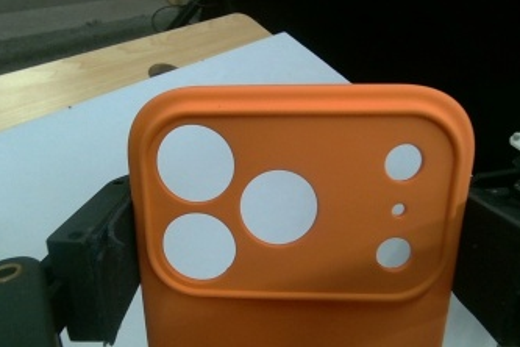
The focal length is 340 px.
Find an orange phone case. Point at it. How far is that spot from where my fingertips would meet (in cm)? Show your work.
Where the fingertips would meet: at (280, 205), depth ≈ 11.2 cm
Orange phone case: at (306, 310), depth ≈ 8.4 cm
Ahead = object depth − fingertip depth = 8.4 − 11.2 = -2.8 cm
Right of the fingertips ≈ 0.4 cm
Down from the fingertips ≈ 2.4 cm
Straight-line distance = √(ahead² + right² + down²) = √((-2.8)² + 0.4² + 2.4²) = 3.7 cm
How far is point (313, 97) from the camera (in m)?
0.072
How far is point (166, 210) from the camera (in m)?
0.081
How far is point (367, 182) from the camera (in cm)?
7.6
